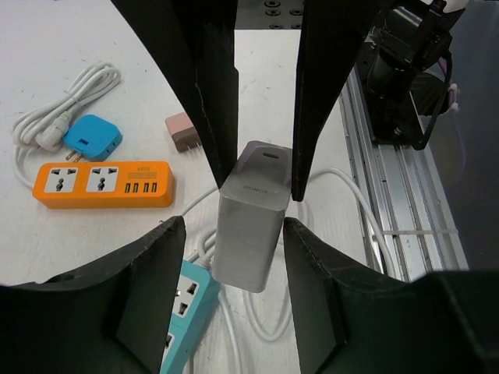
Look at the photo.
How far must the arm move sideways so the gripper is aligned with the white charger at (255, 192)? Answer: 0.4 inches right.
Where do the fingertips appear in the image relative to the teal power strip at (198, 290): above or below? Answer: Above.
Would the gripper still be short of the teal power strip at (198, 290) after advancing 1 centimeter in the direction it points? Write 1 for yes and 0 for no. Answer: 1
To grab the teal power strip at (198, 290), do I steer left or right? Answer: Left.
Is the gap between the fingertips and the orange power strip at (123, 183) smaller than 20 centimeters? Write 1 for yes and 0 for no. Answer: 0
